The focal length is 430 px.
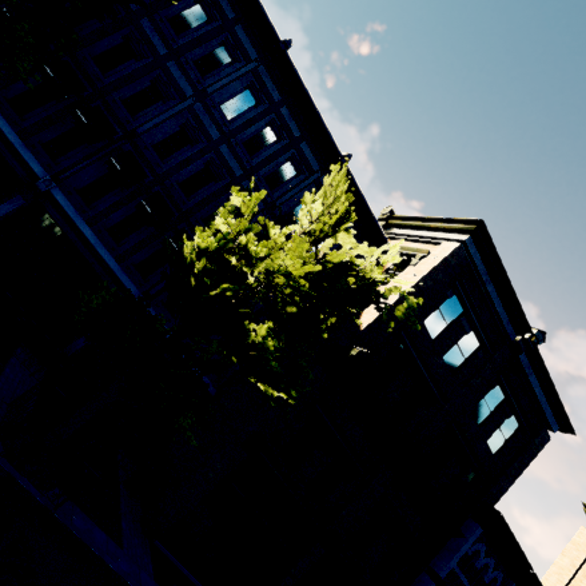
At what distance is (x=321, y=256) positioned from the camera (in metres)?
11.8

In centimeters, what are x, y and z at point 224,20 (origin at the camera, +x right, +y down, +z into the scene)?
(-251, -1024, 1492)

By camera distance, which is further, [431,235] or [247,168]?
[431,235]

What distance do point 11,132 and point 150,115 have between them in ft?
14.3

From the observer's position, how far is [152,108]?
48.3ft

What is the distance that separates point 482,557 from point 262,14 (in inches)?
921

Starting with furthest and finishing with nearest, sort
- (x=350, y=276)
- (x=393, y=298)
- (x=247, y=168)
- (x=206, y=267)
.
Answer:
(x=247, y=168) → (x=393, y=298) → (x=350, y=276) → (x=206, y=267)

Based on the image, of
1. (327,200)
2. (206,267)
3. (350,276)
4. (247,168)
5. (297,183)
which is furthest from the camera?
(297,183)

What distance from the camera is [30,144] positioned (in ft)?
44.4

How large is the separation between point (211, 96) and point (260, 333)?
32.2 ft

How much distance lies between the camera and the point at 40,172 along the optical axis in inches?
532

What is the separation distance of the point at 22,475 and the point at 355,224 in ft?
47.3

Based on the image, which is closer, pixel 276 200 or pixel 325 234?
pixel 325 234

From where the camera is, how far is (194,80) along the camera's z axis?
594 inches

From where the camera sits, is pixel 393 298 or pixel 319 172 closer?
pixel 393 298

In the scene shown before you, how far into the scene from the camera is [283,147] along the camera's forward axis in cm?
1677

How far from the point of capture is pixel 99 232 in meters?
14.9

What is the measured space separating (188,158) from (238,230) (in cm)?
687

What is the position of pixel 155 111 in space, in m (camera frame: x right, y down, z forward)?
(-4.94, -6.63, 14.80)

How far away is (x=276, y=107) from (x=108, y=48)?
629cm

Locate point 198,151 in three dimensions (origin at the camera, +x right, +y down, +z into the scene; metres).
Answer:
(-3.51, -5.38, 15.49)

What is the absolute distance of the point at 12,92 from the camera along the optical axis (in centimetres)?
1302

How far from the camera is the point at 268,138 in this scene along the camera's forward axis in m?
16.7
